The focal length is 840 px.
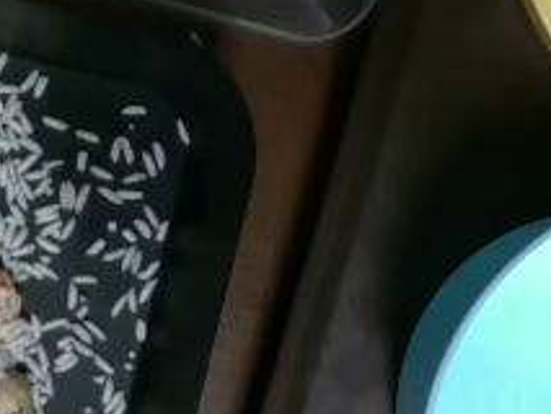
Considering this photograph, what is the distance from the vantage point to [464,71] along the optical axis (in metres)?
0.224

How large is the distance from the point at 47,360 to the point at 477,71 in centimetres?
13.3

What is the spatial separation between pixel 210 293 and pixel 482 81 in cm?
9.0

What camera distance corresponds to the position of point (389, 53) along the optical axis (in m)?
0.220

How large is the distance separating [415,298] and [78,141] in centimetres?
9.7

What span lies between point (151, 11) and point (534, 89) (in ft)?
0.339

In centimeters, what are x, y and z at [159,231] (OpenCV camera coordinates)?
(-3.0, 0.6, 21.1)

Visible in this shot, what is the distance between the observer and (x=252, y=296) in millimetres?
218

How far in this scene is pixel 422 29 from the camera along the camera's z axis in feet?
0.725

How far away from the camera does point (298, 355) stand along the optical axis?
0.724 ft

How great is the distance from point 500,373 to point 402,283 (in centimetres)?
3.6

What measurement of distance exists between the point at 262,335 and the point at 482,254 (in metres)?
0.060

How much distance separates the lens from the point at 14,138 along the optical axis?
0.657 ft

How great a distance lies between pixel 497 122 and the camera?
0.227 metres

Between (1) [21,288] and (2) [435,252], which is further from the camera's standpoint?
(2) [435,252]

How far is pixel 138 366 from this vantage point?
0.212 metres

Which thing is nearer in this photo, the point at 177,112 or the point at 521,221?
the point at 177,112

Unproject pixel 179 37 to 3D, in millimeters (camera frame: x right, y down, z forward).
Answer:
(-24, -42, 206)

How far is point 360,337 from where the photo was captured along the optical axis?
22.4cm

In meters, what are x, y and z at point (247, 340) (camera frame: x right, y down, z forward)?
(-0.008, 0.034, 0.219)

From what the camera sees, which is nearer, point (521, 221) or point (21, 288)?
point (21, 288)
